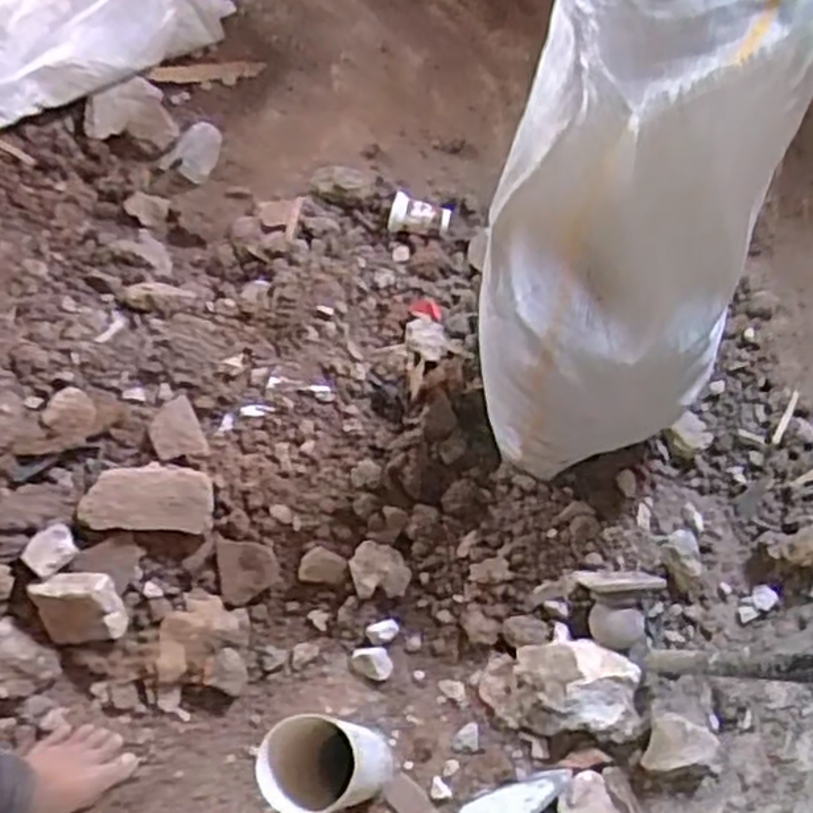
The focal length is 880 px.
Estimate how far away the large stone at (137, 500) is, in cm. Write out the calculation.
Edges: (79, 500), (214, 506)
True size ≈ 16.9 cm
Size in pixels = √((214 − 79)² + (506 − 500)²) = 135 px
Distance = focal length × true size ÷ size in pixels = 880 × 16.9 ÷ 135 = 110.2 cm
